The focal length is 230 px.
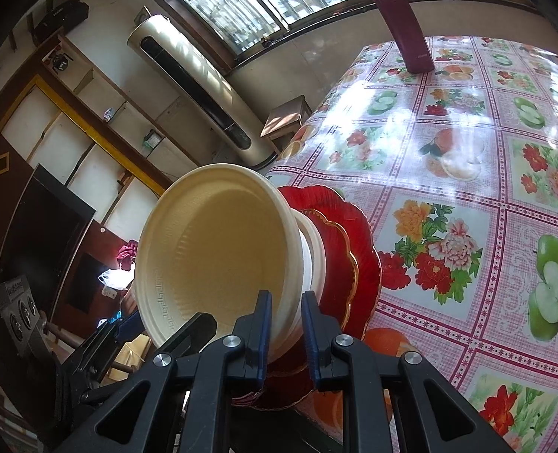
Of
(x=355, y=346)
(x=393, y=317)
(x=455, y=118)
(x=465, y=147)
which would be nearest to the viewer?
(x=355, y=346)

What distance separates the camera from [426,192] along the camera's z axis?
0.616 feet

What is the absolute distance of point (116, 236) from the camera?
1.584 metres

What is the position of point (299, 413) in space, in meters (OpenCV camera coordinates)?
(0.016, 0.149, 0.138)

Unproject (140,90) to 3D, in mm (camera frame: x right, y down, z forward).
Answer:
(-1141, -1142, 1395)

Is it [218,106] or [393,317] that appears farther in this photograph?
[218,106]

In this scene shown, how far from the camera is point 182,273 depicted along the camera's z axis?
17.7 centimetres

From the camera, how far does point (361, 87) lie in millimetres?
371

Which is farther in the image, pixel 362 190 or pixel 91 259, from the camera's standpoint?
pixel 91 259

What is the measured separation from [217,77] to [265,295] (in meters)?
1.916

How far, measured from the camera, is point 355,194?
0.239m

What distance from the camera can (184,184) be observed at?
162 mm

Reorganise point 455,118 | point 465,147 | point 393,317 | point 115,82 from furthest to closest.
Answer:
1. point 115,82
2. point 455,118
3. point 465,147
4. point 393,317

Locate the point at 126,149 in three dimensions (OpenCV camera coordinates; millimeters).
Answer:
(-1235, -637, 1480)

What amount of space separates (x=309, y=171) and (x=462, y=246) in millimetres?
215

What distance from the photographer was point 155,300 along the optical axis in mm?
161

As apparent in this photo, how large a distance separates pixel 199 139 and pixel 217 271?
2.094 metres

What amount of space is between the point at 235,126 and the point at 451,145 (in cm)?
181.1

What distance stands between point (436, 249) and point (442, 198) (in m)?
0.055

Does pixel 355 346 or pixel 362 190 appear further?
pixel 362 190

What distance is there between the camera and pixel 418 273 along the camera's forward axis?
0.154 metres

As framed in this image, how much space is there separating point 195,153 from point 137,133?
1.946 ft

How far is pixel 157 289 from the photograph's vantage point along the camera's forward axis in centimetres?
16.6
